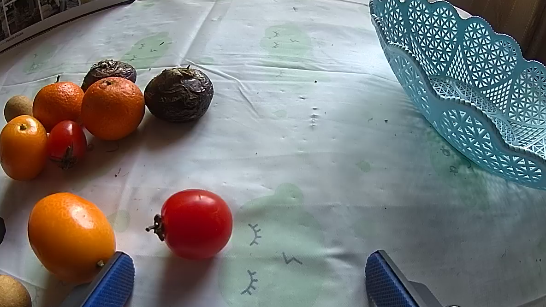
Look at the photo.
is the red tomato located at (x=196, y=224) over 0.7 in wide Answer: yes
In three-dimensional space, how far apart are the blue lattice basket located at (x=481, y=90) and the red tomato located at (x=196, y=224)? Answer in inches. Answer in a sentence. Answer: The blue lattice basket and the red tomato located at (x=196, y=224) are 10.9 in apart.
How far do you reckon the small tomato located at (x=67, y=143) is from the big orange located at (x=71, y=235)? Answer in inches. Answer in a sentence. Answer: As the crow flies, the small tomato located at (x=67, y=143) to the big orange is 2.7 in.
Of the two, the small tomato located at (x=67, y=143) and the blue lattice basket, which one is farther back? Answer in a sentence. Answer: Of the pair the small tomato located at (x=67, y=143) and the blue lattice basket, the one farther out is the blue lattice basket.
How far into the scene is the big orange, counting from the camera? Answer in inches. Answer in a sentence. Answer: Measured from the camera, the big orange is 3.5 in away.
